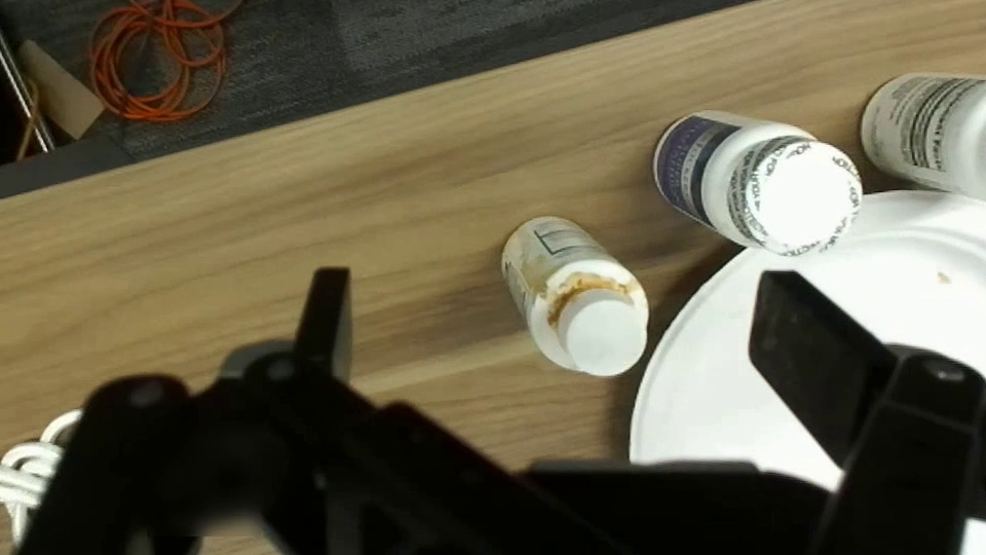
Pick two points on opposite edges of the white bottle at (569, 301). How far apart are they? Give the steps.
Real span ≈ 3.9 cm
Opposite edges: (534, 337), (612, 259)
Span in pixels = √((612 − 534)² + (337 − 259)²) = 110 px
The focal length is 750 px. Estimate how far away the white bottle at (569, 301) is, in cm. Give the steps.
Distance from the camera = focal length × real span ÷ span in pixels = 750 × 3.9 ÷ 110 = 26.6 cm
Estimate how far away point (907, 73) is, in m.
0.328
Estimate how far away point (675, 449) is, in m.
0.348
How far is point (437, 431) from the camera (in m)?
0.093
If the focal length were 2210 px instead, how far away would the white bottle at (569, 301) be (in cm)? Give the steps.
Distance from the camera = focal length × real span ÷ span in pixels = 2210 × 3.9 ÷ 110 = 78.4 cm
